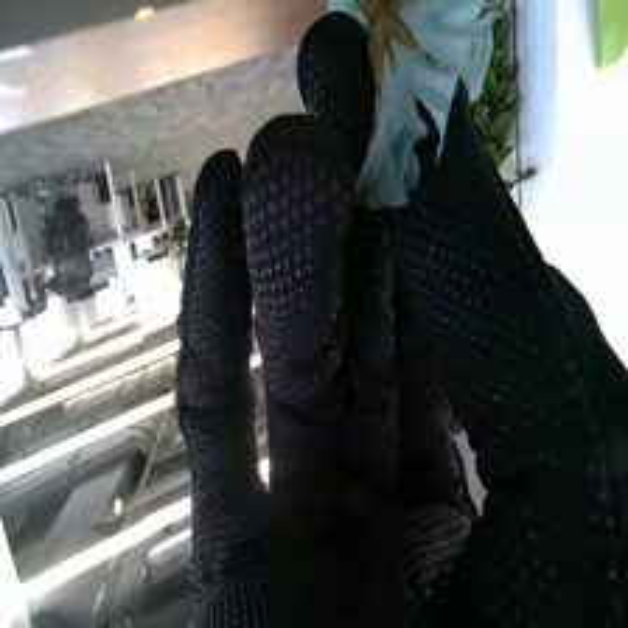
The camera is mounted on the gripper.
Prompt: Which lies at a shorter distance from the camera: the point at (51, 99) or the point at (556, 46)?
Response: The point at (51, 99) is closer.

Prompt: Give the depth of the point at (528, 116) relative to the camera.
Response: About 249 cm from the camera.

Prompt: Please identify which of the point at (82, 85) and the point at (492, 99) is nearest the camera.
Response: the point at (82, 85)

Prompt: Compute the depth of the point at (536, 102) in camera coordinates.
Response: Around 243 cm.

